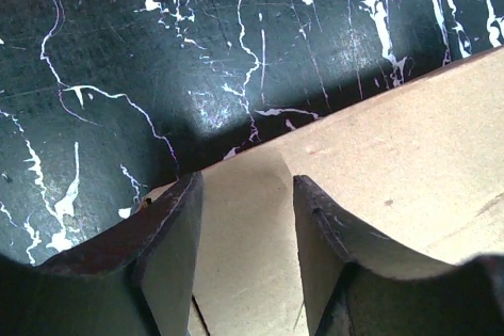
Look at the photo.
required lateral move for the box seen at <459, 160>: right
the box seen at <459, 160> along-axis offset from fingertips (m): 0.021
